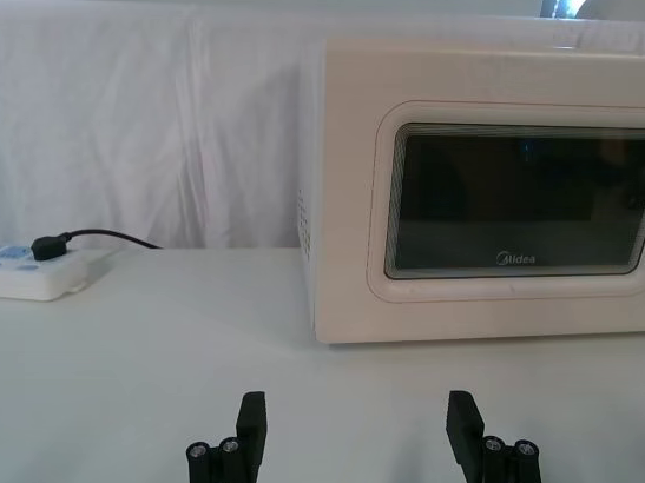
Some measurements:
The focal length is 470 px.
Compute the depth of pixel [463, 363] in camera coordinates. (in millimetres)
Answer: 388
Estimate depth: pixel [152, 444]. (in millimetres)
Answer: 302
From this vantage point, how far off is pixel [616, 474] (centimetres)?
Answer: 28.4
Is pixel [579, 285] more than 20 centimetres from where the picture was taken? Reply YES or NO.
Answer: YES.
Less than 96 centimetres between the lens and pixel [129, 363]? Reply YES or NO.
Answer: YES.
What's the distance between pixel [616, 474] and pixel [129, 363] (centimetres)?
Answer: 35.9
